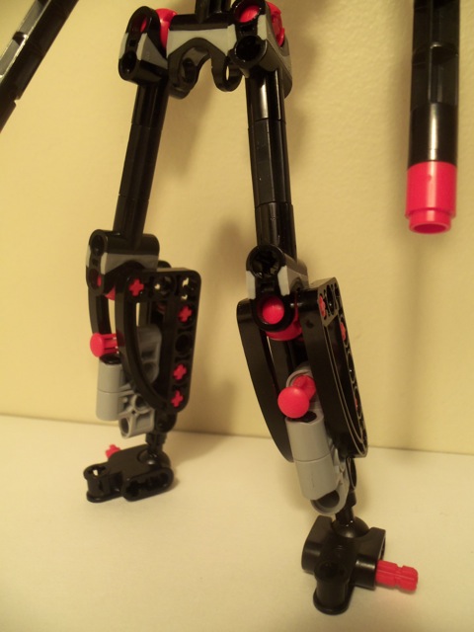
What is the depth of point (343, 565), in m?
0.118
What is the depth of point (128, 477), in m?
0.155
